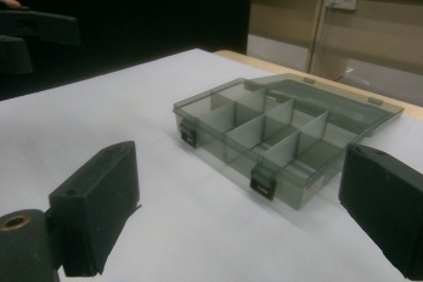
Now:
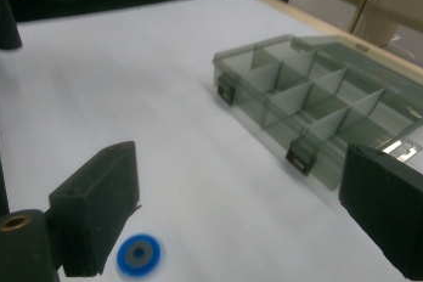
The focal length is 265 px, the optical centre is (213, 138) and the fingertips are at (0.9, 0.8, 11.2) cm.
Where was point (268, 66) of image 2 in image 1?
[223, 107]
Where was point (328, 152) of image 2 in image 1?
[286, 174]
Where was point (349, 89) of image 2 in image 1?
[301, 117]
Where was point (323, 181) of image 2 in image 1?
[288, 202]
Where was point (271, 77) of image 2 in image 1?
[229, 116]
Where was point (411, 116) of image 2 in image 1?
[358, 131]
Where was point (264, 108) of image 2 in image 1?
[223, 145]
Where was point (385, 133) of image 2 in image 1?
[340, 150]
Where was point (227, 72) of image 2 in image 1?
[187, 118]
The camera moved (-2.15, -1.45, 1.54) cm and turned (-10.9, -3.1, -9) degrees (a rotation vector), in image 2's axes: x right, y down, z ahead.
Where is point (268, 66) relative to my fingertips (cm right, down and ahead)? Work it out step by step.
In image 1: (223, 107)
Lens distortion: small
Without the rotation = (223, 107) rotated by (10.9, 3.1, 9) degrees = (247, 57)
Disparity in x = 247 − 268 = -21 px
Pixels from centre = 247 − 213 = 34 px
Depth = (focal length × move right − pixels from centre × move ahead) ÷ disparity = (265 × (-2.15) − 34 × 1.54) ÷ (-21) = (-569.75 − 52.36) ÷ (-21) = -622.11 ÷ (-21) = 29.6 cm
Right of the camera = (x − centre x) × depth ÷ focal length = (268 − 213) × 29.6 ÷ 265 = 6.1 cm
Down from the camera = (y − centre y) × depth ÷ focal length = (66 − 138) × 29.6 ÷ 265 = -8.0 cm
From the fingertips = (right, down, depth) − fingertips = (6.1, -8.0, 29.6) − (0.9, 0.8, 11.2) = (5.2, -8.8, 18.4) cm
Between the fingers? no
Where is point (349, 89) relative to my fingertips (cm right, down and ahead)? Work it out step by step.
In image 1: (301, 117)
Lens distortion: small
Without the rotation = (301, 117) rotated by (10.9, 3.1, 9) degrees = (326, 80)
Disparity in x = 326 − 349 = -23 px
Pixels from centre = 326 − 213 = 113 px
Depth = (focal length × move right − pixels from centre × move ahead) ÷ disparity = (265 × (-2.15) − 113 × 1.54) ÷ (-23) = (-569.75 − 174.02) ÷ (-23) = -743.77 ÷ (-23) = 32.3 cm
Right of the camera = (x − centre x) × depth ÷ focal length = (349 − 213) × 32.3 ÷ 265 = 16.6 cm
Down from the camera = (y − centre y) × depth ÷ focal length = (89 − 138) × 32.3 ÷ 265 = -6.0 cm
From the fingertips = (right, down, depth) − fingertips = (16.6, -6.0, 32.3) − (0.9, 0.8, 11.2) = (15.7, -6.8, 21.1) cm
Between the fingers? no
